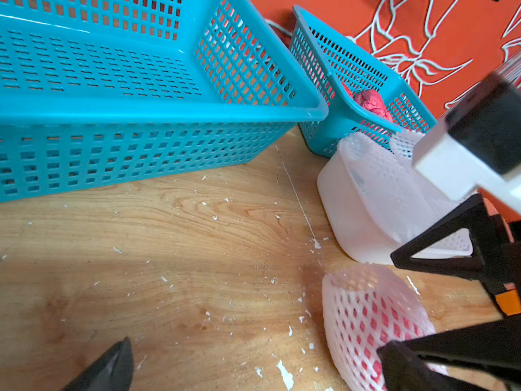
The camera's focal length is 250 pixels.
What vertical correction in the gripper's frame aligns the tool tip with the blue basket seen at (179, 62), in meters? up: 0.105 m
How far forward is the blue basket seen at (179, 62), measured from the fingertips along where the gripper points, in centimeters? ~33.7 cm
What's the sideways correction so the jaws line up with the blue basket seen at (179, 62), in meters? left: 0.111 m
